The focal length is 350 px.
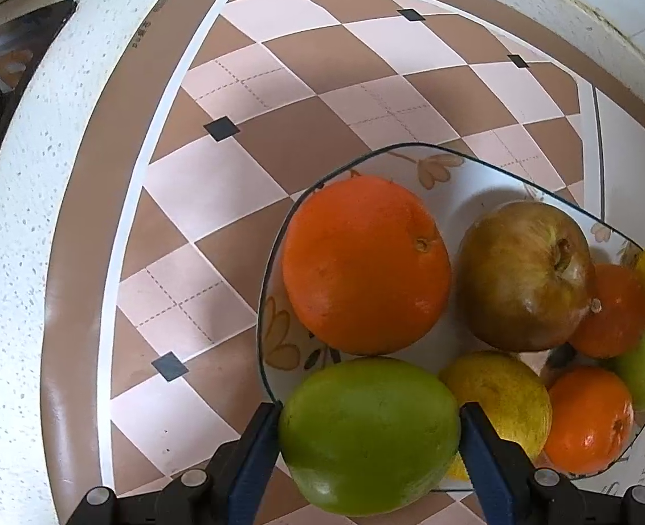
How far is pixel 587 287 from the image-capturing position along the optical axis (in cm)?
11.6

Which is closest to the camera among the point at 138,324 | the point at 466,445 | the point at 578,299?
the point at 466,445

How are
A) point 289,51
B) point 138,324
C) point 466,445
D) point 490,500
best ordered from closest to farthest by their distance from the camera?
point 490,500 → point 466,445 → point 138,324 → point 289,51

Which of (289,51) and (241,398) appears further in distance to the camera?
(289,51)

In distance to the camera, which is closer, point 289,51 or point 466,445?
point 466,445

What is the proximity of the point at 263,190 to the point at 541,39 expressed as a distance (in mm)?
254

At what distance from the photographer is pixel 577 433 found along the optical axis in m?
0.12

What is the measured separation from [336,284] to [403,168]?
7.6 cm

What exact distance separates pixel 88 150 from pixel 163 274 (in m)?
0.09

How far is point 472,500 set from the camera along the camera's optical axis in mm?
162

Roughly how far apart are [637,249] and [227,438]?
27.6 cm

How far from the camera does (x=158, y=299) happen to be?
0.16m

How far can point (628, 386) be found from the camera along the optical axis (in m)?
0.14

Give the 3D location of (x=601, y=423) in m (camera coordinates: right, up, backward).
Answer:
(0.138, -0.076, -0.118)

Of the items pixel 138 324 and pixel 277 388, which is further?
pixel 138 324

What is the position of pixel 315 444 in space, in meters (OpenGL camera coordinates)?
(-0.003, -0.052, -0.090)

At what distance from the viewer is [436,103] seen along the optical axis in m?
0.18

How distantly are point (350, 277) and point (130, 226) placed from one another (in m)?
0.12

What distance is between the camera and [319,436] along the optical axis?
91mm

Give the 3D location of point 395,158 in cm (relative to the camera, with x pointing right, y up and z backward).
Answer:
(3.1, 4.7, -14.9)

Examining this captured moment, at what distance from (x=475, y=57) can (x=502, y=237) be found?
155 mm

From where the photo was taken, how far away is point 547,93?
19.7 cm

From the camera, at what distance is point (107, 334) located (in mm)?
152
